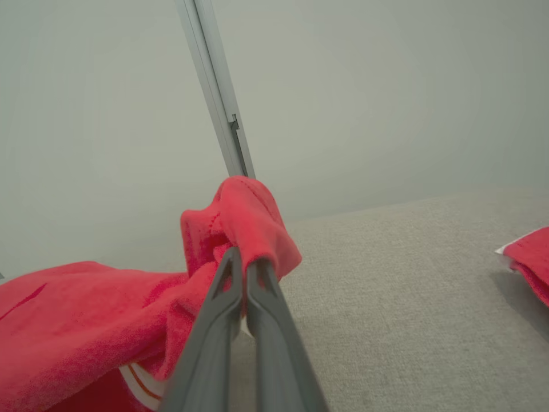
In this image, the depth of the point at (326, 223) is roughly 397 millimetres.
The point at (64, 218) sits 781 millimetres from the camera.
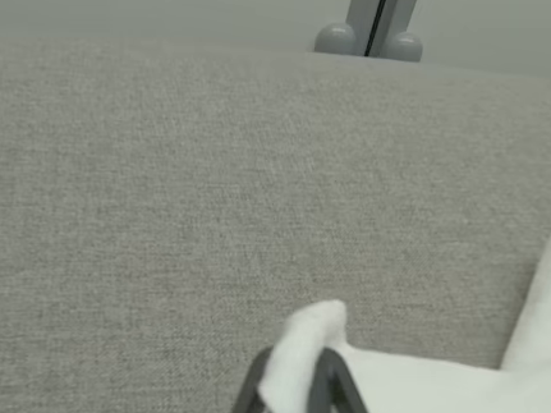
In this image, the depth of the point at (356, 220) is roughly 212 millimetres.
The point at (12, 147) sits 219 millimetres from the camera.
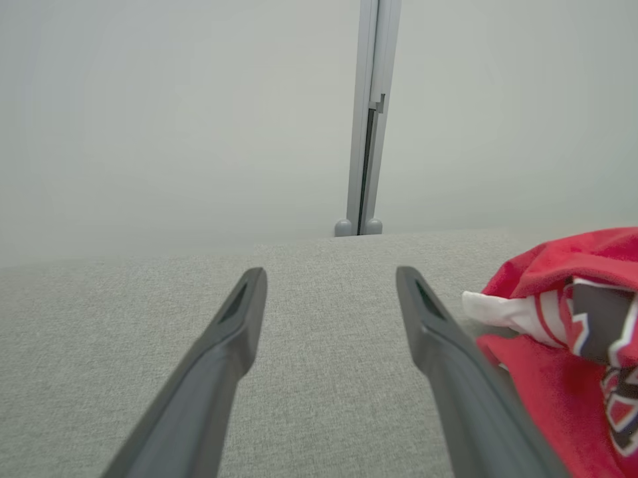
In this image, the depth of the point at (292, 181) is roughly 680 millimetres.
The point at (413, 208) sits 752 millimetres from the camera.
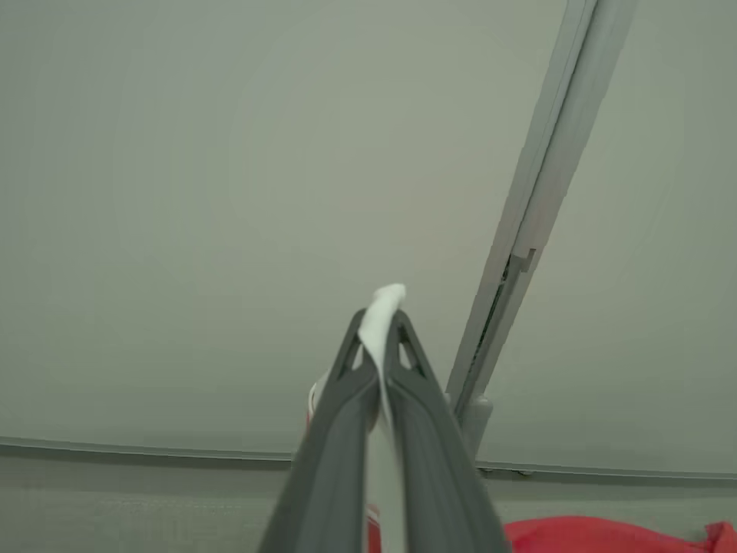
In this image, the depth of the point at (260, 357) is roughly 434 millimetres.
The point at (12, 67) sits 307 millimetres from the camera.
